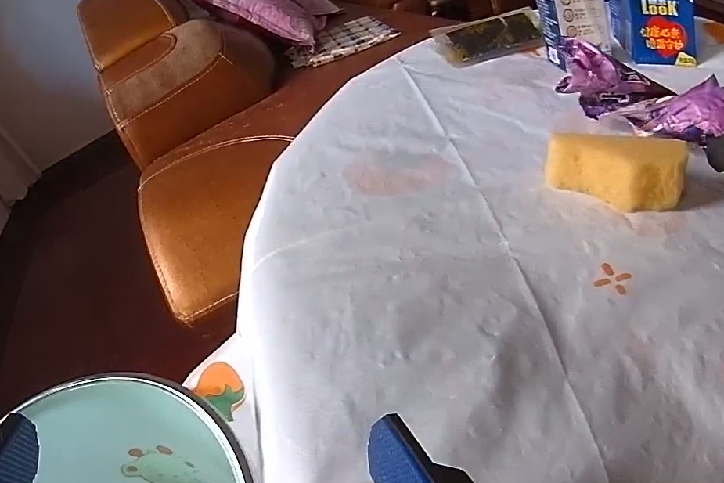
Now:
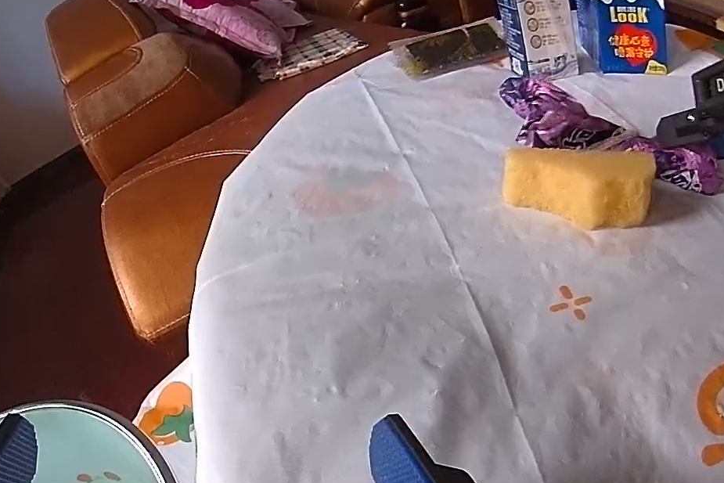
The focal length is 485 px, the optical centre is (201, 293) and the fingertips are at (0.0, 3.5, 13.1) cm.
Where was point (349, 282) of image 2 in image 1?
[406, 256]
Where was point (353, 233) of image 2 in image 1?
[408, 211]
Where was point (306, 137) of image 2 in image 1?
[354, 120]
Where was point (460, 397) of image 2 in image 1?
[516, 362]
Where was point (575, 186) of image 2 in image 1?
[615, 170]
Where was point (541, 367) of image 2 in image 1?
[587, 337]
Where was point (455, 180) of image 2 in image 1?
[501, 162]
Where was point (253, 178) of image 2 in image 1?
[306, 157]
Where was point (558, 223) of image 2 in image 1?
[598, 205]
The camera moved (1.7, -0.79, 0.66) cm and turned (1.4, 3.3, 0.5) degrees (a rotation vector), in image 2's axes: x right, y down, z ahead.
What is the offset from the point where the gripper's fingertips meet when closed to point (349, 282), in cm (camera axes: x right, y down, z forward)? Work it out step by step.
Same point in image 1: (406, 256)
Lens distortion: too large to triangulate
Depth: about 21.5 cm
Right of the camera: about 6.8 cm
Down from the camera: about -0.5 cm
From the fingertips = (right, down, depth) - fingertips = (6.8, -0.5, 21.5) - (0.0, 3.5, 13.1) = (6.8, -4.0, 8.4) cm
Between the fingers? no
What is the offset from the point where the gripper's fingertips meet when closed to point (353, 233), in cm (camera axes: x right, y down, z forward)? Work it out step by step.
Same point in image 1: (408, 211)
Lens distortion: too large to triangulate
Depth: about 24.0 cm
Right of the camera: about 7.8 cm
Down from the camera: about -3.1 cm
From the fingertips = (right, down, depth) - fingertips = (7.8, -3.1, 24.0) - (0.0, 3.5, 13.1) = (7.8, -6.6, 10.9) cm
Between the fingers? no
